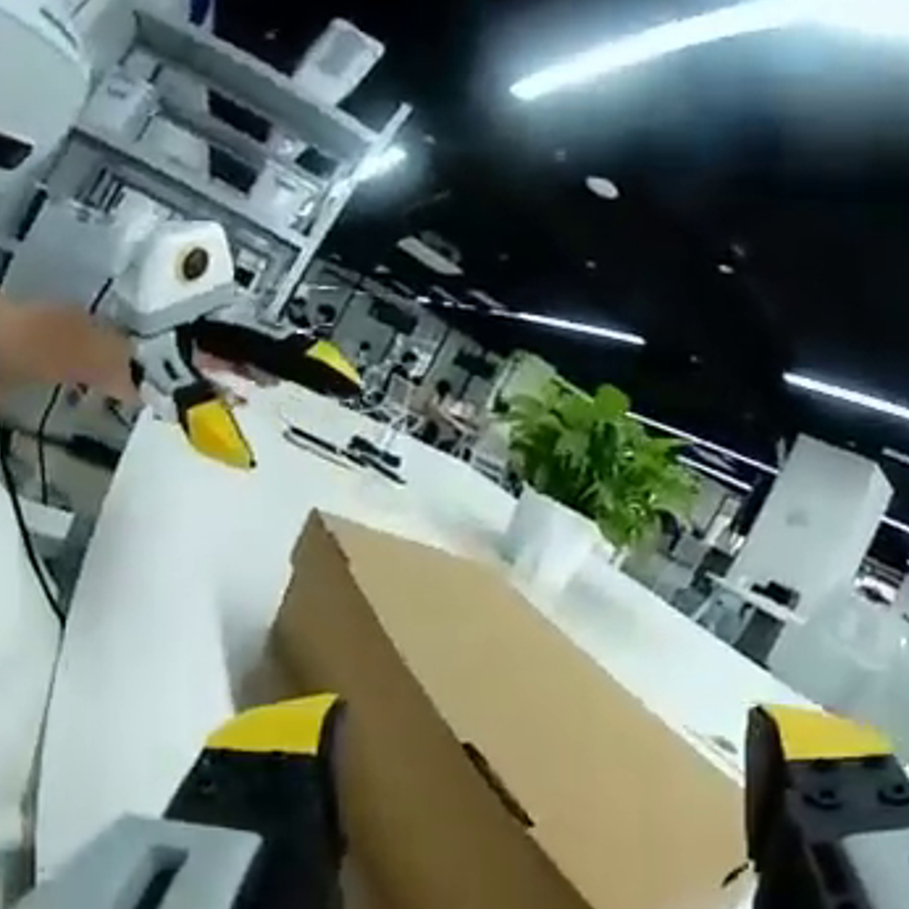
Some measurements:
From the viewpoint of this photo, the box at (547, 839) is 138 mm away.
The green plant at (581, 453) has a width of 175 mm.
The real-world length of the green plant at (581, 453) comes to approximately 294 mm.
